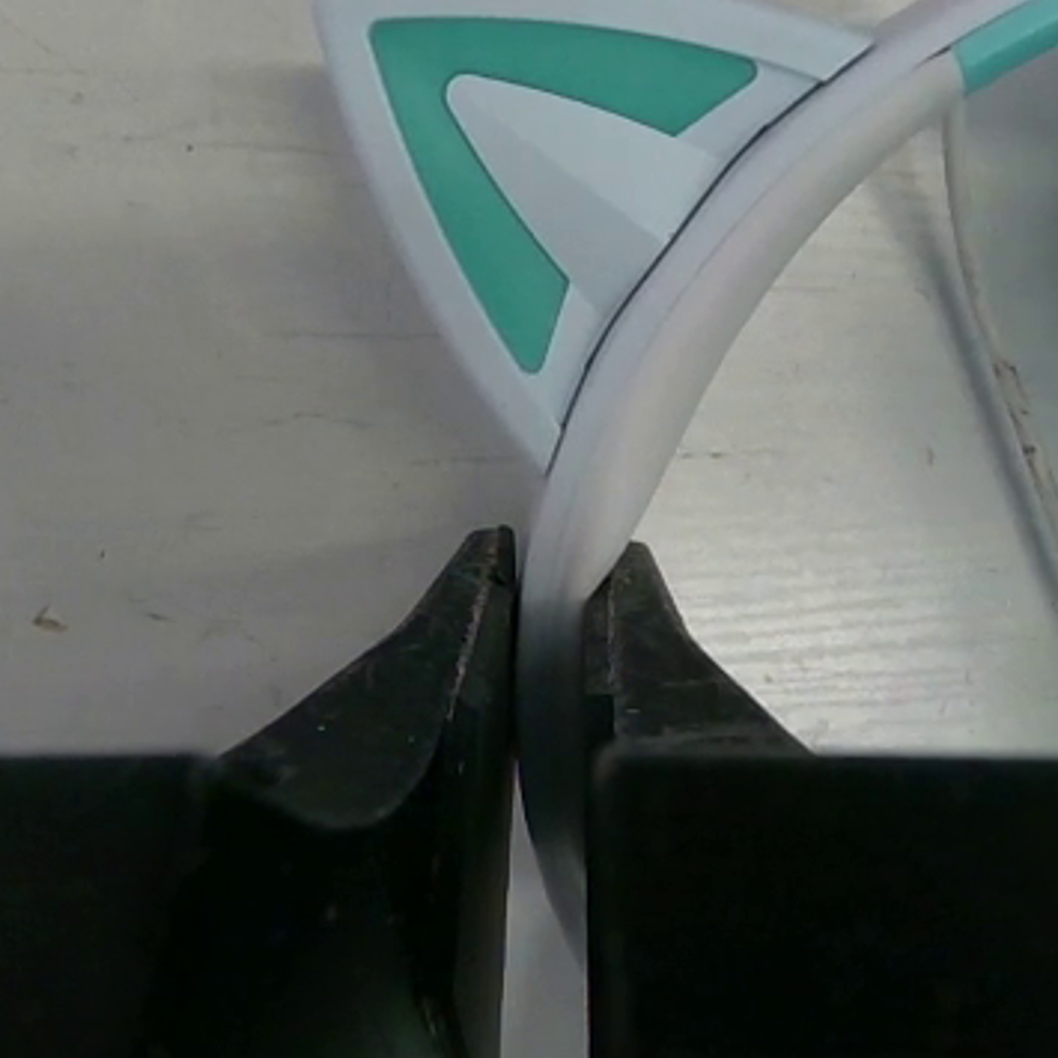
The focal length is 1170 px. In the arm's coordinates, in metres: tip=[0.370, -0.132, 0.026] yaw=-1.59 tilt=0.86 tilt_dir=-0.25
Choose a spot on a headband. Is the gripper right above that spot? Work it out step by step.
Headband: at (868, 67)
Where the gripper would land: (547, 553)
Gap right in the image ≈ 0.021 m
Gap up in the image ≈ 0.054 m
Image right, in the arm's axes = (cos(yaw), sin(yaw)) = (cos(-1.59), sin(-1.59)) = (-0.019, -1.000)
Image up, in the arm's axes = (-sin(yaw), cos(yaw)) = (1.000, -0.019)
Move = gap right × image right + gap up × image up = 0.021 × (-0.019, -1.000) + 0.054 × (1.000, -0.019) = (0.054, -0.022) m
New position = tip + move = (0.370, -0.132) + (0.054, -0.022) = (0.424, -0.154) m
Length of the move = √(0.054² + (-0.022)²) = 0.058 m
Lined up (within 0.02 m)? 0.058 ≥ 0.02, so no
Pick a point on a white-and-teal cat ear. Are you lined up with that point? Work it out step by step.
White-and-teal cat ear: at (543, 126)
Where the gripper would land: (547, 553)
Gap right in the image ≈ -0.008 m
Gap up in the image ≈ 0.049 m
Image right, in the arm's axes = (cos(yaw), sin(yaw)) = (cos(-1.59), sin(-1.59)) = (-0.019, -1.000)
Image up, in the arm's axes = (-sin(yaw), cos(yaw)) = (1.000, -0.019)
Move = gap right × image right + gap up × image up = -0.008 × (-0.019, -1.000) + 0.049 × (1.000, -0.019) = (0.049, 0.007) m
New position = tip + move = (0.370, -0.132) + (0.049, 0.007) = (0.419, -0.125) m
Length of the move = √(0.049² + 0.007²) = 0.049 m
Lined up (within 0.02 m)? 0.049 ≥ 0.02, so no
